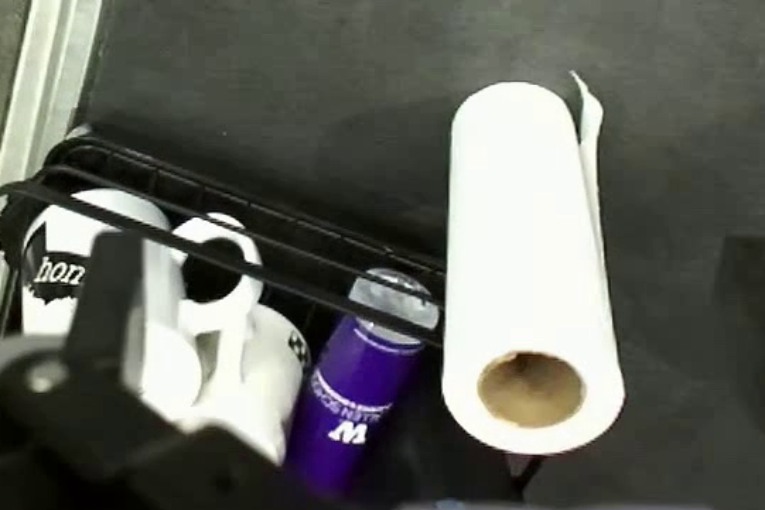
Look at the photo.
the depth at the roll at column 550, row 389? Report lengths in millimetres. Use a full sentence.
From the viewpoint of this photo, the roll at column 550, row 389 is 418 millimetres away.
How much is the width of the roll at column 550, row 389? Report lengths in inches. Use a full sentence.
The real width of the roll at column 550, row 389 is roughly 2.5 inches.
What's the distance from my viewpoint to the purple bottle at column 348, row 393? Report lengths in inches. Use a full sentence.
The camera is separated from the purple bottle at column 348, row 393 by 21.9 inches.
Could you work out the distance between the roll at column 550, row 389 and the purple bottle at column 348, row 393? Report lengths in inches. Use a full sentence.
Taking depth into account, the roll at column 550, row 389 and the purple bottle at column 348, row 393 are 6.2 inches apart.
